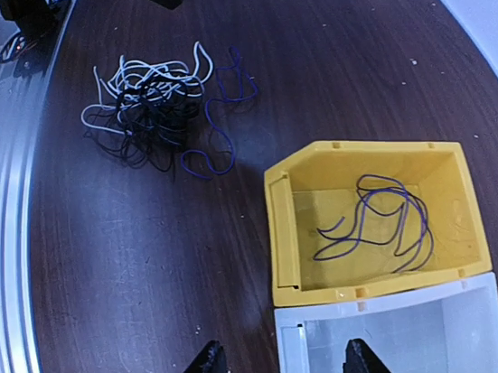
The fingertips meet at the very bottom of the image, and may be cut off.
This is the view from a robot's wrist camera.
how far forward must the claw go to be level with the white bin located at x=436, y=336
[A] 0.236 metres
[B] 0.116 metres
[B]
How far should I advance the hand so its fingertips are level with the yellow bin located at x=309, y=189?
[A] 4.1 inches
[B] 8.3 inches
[B]
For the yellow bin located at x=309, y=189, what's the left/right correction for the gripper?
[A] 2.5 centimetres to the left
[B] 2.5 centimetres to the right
[B]
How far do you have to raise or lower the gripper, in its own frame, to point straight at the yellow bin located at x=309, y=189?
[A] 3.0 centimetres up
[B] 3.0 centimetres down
[B]
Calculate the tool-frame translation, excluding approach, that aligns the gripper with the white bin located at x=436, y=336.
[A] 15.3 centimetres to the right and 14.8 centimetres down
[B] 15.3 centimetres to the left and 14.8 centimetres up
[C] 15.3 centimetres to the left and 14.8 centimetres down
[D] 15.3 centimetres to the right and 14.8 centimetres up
[A]
